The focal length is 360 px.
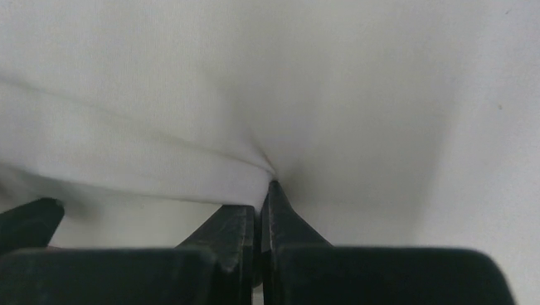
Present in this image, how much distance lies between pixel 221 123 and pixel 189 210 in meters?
0.041

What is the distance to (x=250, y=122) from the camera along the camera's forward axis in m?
0.136

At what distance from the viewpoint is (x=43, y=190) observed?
14.7 cm

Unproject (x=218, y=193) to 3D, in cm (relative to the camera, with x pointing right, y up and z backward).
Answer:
(-1.9, -1.5, -13.2)

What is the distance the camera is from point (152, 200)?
14.4cm

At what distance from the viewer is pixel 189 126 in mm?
131

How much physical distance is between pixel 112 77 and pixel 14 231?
65 millimetres

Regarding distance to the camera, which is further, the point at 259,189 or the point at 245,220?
the point at 259,189

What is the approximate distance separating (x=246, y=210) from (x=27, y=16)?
0.101m

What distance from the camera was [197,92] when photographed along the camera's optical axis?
128 millimetres

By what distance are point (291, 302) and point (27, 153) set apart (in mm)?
140

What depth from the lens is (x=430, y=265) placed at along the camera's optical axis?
0.034 meters

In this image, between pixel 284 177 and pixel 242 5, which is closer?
pixel 242 5

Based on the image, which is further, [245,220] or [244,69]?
[244,69]

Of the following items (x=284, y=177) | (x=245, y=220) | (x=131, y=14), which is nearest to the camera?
(x=245, y=220)

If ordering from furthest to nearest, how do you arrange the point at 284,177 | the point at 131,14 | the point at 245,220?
1. the point at 284,177
2. the point at 131,14
3. the point at 245,220

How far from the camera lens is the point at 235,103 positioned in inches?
5.19

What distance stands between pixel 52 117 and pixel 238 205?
0.080 meters

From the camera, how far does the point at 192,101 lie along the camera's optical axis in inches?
5.06

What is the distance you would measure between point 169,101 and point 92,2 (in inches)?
1.64

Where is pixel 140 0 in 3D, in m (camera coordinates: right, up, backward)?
(-0.043, 0.051, -0.118)

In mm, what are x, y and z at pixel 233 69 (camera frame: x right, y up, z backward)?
(-13, 29, -126)

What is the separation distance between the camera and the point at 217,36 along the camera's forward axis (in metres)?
0.121
